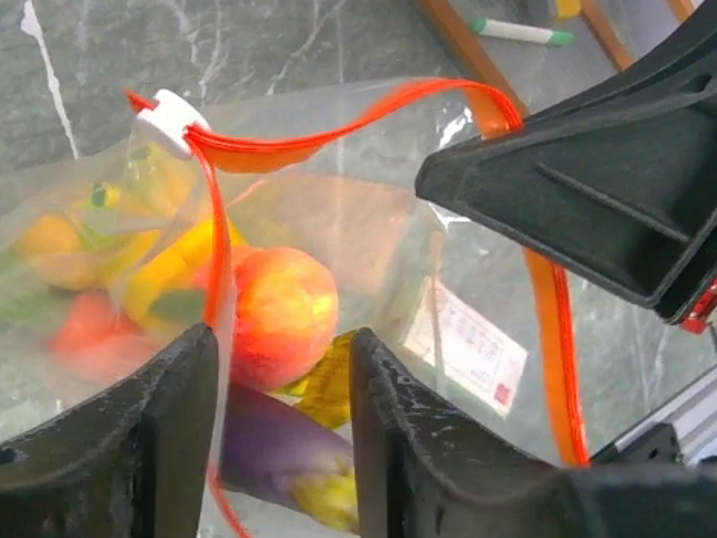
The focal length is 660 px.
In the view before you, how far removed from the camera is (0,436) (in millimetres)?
326

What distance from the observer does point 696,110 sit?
19.2cm

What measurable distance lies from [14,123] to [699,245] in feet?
1.09

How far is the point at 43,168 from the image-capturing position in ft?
1.16

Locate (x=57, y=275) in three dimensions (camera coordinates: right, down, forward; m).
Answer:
(-0.166, 0.004, 0.351)

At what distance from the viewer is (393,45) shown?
20.38 inches

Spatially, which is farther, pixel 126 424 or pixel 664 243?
pixel 664 243

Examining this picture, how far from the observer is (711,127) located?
19.4 cm

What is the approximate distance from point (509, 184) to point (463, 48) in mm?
362

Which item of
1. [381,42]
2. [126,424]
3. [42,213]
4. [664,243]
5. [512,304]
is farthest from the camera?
[512,304]

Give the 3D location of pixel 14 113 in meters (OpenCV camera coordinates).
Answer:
(-0.189, -0.085, 0.347)

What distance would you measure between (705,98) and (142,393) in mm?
169

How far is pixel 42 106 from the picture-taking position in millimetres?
356

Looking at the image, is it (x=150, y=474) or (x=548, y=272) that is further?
(x=548, y=272)

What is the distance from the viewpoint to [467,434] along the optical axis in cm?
8.7

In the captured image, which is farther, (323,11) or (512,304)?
(512,304)

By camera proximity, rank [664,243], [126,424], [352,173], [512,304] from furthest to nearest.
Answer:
[512,304] > [352,173] > [664,243] > [126,424]

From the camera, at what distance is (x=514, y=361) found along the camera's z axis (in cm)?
50.4

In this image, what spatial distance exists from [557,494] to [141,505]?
64 millimetres

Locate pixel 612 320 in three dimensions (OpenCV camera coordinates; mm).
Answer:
(237, 48, 640)

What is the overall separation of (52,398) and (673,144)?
31.2 centimetres

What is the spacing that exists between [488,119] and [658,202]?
0.06 m

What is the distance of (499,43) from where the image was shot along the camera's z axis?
22.59 inches
